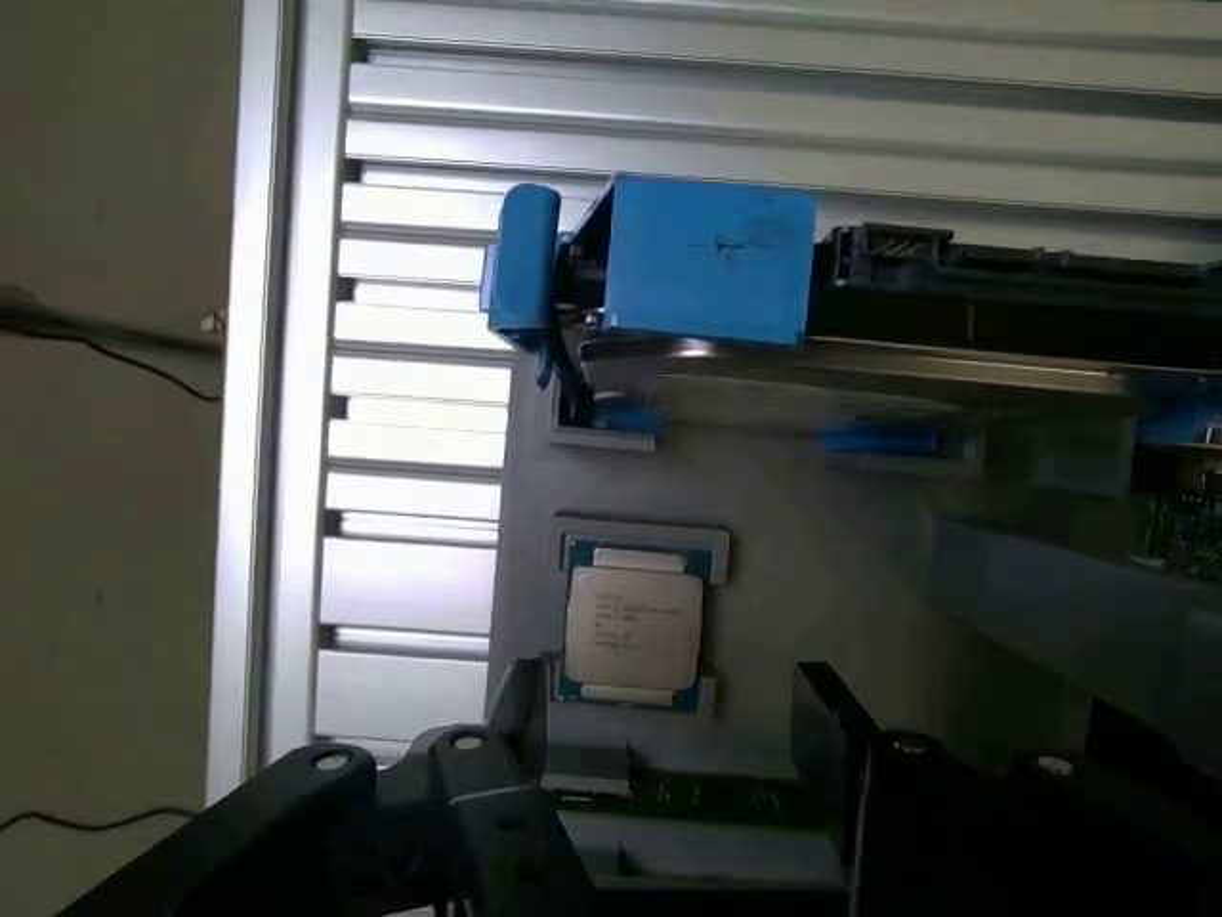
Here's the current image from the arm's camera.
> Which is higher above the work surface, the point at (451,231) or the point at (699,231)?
The point at (699,231)
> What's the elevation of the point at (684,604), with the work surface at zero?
1.7 centimetres
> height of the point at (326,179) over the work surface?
0.0 centimetres
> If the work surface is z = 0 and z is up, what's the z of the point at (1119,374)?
15.1 centimetres
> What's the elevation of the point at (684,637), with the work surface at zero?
1.8 centimetres
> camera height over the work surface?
25.5 centimetres
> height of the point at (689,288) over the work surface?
16.0 centimetres
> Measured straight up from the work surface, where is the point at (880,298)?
15.4 centimetres
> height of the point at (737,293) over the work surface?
16.0 centimetres
